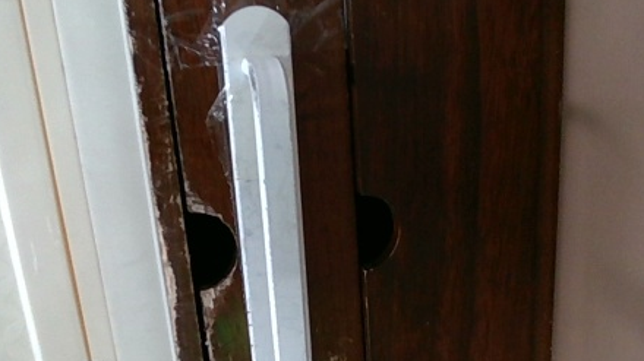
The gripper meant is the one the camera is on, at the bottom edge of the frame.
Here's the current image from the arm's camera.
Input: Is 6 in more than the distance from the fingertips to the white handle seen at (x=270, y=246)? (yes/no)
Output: yes
